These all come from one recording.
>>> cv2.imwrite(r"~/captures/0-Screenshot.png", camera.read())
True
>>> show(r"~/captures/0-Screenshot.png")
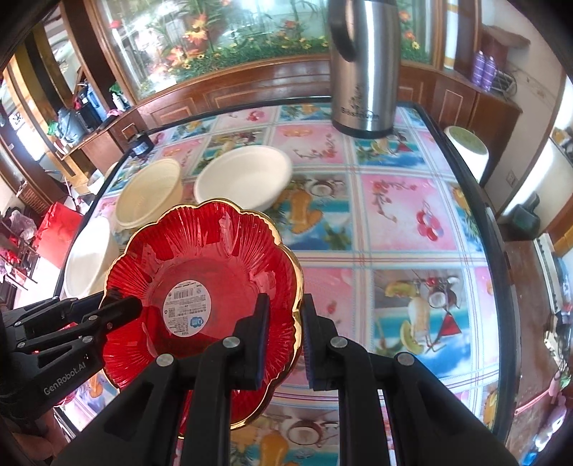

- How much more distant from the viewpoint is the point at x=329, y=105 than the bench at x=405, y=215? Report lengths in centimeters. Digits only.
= 17.0
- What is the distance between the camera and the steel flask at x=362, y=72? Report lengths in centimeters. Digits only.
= 25.0
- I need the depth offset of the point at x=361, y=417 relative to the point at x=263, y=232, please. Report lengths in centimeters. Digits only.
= -9.9
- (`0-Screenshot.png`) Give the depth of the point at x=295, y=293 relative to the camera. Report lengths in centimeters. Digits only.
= 11.0
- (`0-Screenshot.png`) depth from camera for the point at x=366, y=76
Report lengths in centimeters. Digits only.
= 25.3
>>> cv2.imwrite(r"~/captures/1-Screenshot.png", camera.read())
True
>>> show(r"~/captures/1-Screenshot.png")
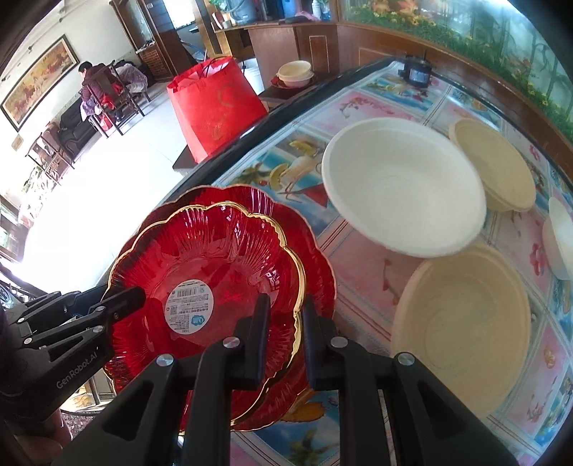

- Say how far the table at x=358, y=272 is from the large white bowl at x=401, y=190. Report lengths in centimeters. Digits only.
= 10.3
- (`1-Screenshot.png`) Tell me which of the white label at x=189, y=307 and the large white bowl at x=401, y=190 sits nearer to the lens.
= white label
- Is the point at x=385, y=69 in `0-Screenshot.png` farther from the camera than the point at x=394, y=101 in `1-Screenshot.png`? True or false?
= false
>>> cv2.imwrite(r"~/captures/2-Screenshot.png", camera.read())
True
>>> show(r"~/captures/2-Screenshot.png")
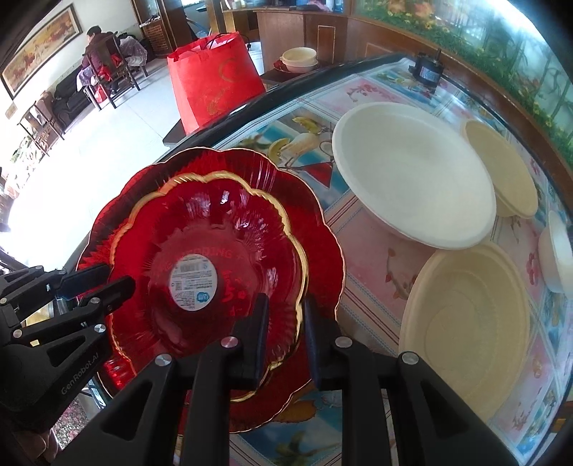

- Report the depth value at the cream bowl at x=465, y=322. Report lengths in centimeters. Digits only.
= 13.6
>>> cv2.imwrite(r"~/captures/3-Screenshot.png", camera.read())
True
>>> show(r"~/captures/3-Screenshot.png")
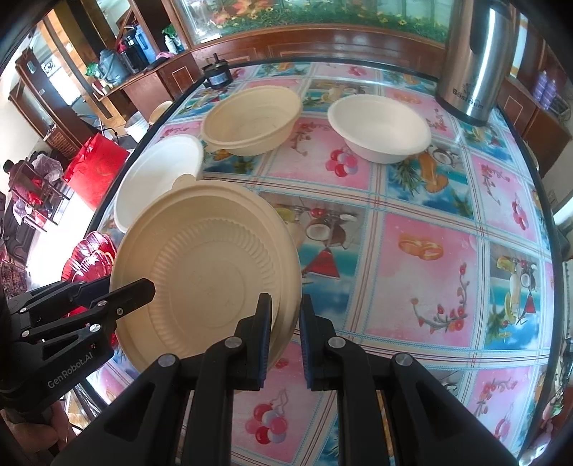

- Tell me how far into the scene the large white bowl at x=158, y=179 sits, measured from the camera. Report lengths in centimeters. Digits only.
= 28.4
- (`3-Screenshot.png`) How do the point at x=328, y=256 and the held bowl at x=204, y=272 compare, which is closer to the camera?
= held bowl at x=204, y=272
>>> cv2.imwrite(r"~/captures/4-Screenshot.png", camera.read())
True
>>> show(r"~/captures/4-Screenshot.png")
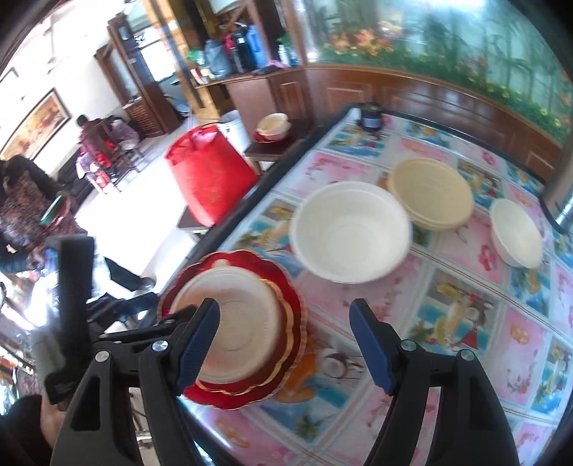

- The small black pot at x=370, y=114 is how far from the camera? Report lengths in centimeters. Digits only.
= 41.3
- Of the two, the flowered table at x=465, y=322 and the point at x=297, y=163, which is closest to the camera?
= flowered table at x=465, y=322
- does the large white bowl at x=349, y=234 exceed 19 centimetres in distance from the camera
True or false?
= true
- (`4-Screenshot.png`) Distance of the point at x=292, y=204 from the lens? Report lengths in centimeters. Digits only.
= 37.2
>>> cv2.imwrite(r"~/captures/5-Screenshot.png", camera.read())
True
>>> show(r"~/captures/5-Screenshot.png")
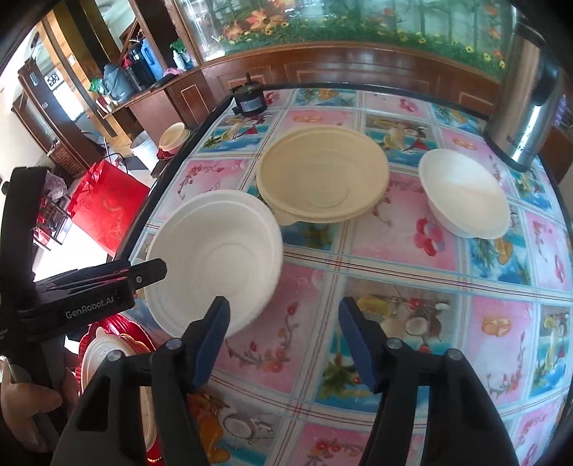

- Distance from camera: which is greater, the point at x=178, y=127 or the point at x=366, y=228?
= point at x=178, y=127
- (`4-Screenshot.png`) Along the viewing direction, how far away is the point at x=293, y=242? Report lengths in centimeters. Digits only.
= 26.7
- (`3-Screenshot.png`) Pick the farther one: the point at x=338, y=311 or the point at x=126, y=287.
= point at x=338, y=311
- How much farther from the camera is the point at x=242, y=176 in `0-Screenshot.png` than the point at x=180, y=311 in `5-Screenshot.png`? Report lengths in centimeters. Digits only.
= 12.4
